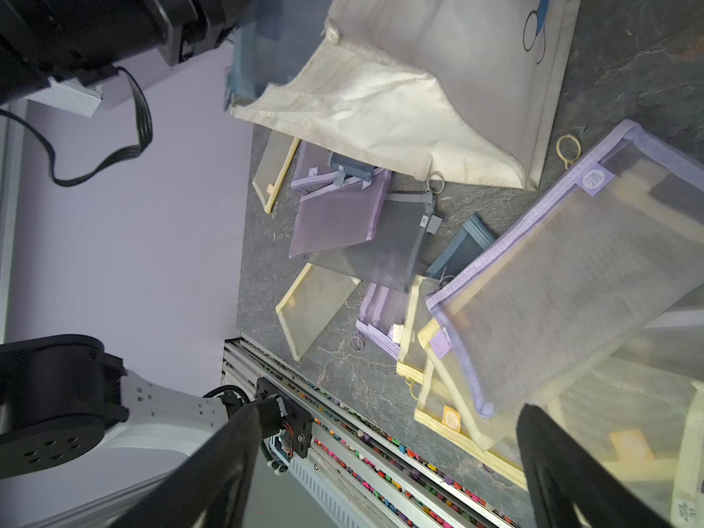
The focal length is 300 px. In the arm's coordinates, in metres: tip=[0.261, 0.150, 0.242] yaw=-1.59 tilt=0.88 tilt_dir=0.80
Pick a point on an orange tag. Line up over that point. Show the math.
Orange tag: pixel (633, 449)
Going straight down, the gripper lands at: (558, 337)
Error right in the picture ≈ 0.048 m
Error up in the picture ≈ -0.076 m
Picture right, in the arm's axes = (cos(yaw), sin(yaw)) = (cos(-1.59), sin(-1.59)) = (-0.019, -1.000)
Picture up, in the arm's axes = (-sin(yaw), cos(yaw)) = (1.000, -0.019)
Move = error right × picture right + error up × picture up = 0.048 × (-0.019, -1.000) + (-0.076) × (1.000, -0.019) = (-0.077, -0.047) m
New position = tip + move = (0.261, 0.150) + (-0.077, -0.047) = (0.184, 0.103) m
Length of the move = √((-0.077)² + (-0.047)²) = 0.090 m
Lined up to begin with (within 0.02 m)? 0.090 ≥ 0.02, so no
